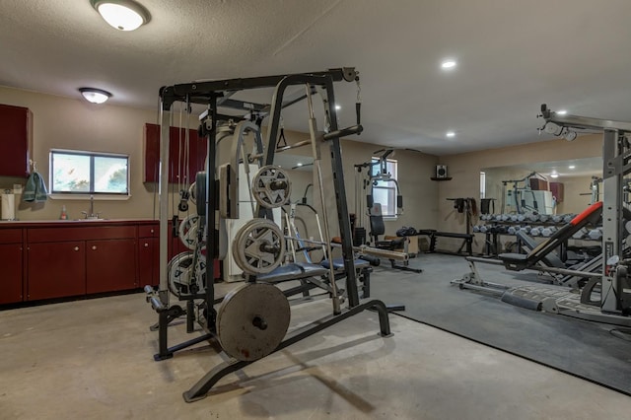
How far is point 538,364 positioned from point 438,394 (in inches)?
36.9

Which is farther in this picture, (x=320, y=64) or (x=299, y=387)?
(x=320, y=64)

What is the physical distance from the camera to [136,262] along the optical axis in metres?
4.32

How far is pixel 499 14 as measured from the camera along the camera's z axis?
8.29 feet

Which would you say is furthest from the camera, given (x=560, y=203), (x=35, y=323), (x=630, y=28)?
(x=560, y=203)

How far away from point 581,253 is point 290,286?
16.7ft

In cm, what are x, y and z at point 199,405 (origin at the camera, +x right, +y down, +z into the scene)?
(-66, 111, 186)

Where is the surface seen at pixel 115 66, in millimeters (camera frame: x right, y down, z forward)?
(-2096, -1506, 3438)

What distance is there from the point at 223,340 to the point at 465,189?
812 cm

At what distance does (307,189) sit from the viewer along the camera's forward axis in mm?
6633

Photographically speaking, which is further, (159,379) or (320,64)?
(320,64)

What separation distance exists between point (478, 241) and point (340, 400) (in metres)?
7.45

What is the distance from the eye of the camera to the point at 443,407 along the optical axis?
72.4 inches

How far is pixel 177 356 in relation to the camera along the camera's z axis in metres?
2.49

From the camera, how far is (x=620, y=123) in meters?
2.93

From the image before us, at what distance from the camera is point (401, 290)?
4469 millimetres

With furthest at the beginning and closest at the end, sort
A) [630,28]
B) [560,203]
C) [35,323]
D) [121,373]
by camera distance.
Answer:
[560,203] → [35,323] → [630,28] → [121,373]

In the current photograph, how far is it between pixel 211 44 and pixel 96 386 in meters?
2.83

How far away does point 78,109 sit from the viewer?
443 cm

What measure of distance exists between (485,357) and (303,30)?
117 inches

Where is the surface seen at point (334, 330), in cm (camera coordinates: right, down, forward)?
(18, 111, 302)

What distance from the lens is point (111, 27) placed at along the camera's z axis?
2699 millimetres

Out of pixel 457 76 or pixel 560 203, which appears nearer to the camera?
pixel 457 76
